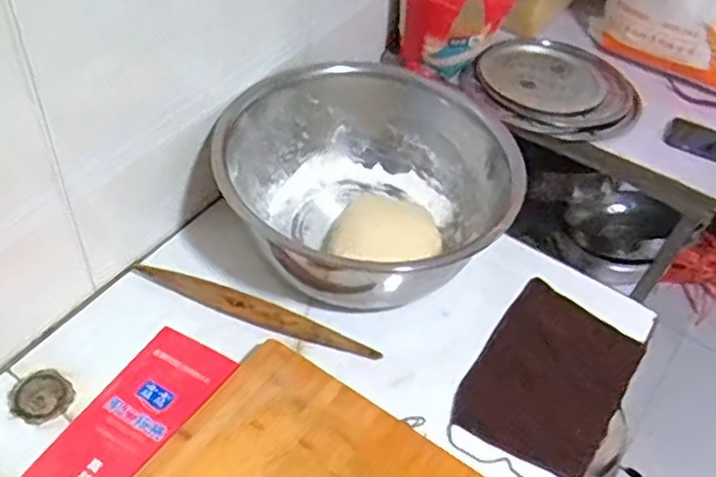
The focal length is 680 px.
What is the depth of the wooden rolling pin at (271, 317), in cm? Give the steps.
Opposite edges: (131, 266), (382, 356)
True span ~ 34.0 cm
Span in pixels = sqrt((382 - 131)**2 + (356 - 266)**2) = 267 px
Distance from the camera = focal length * true span / span in pixels = 680 * 34.0 / 267 = 86.6 cm
